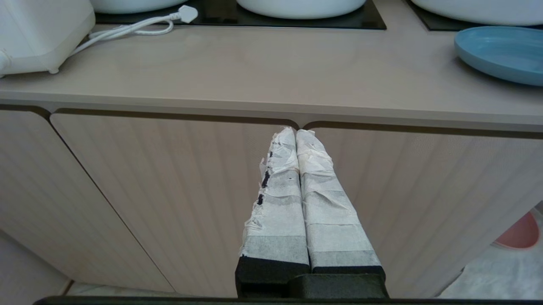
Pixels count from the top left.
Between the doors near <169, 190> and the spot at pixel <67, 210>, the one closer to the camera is the doors near <169, 190>.
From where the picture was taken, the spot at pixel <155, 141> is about 46.1 centimetres away.
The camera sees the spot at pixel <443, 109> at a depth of 36.8 centimetres.
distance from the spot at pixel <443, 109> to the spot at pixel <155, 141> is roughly 43.7 centimetres
